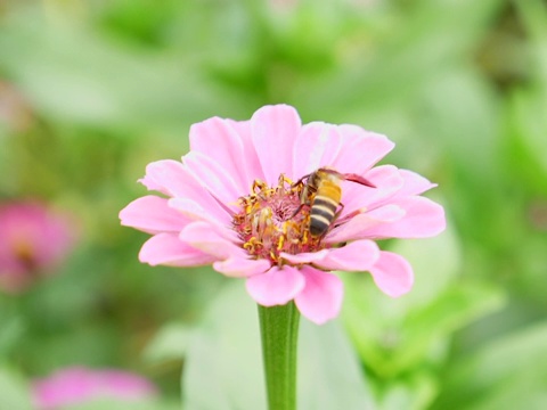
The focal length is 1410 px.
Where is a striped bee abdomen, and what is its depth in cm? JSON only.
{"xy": [324, 208], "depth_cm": 25.3}
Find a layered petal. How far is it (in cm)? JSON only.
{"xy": [399, 227], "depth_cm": 24.8}
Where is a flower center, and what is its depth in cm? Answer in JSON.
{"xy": [275, 221], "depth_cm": 27.0}
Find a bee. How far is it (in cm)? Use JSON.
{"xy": [325, 197], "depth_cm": 25.5}
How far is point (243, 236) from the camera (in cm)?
26.6
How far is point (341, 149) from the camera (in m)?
0.269
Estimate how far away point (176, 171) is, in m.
0.250
